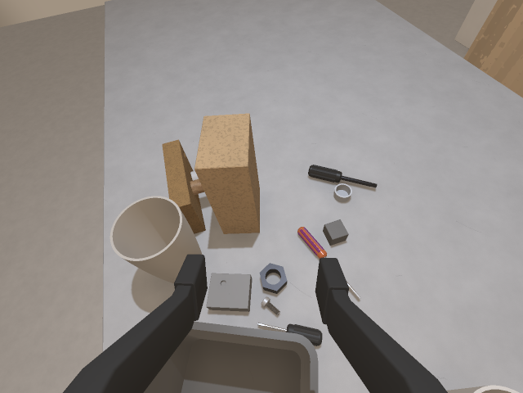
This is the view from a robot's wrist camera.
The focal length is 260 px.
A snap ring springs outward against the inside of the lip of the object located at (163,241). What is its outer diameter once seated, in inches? 3 in
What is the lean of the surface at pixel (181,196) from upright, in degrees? 90°
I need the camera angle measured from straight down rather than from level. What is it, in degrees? 33°
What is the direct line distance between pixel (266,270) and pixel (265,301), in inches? 2 in
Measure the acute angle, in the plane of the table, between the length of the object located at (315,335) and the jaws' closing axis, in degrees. 11°
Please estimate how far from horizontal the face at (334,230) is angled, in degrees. 0°
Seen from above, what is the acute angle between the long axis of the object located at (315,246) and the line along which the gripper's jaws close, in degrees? 55°
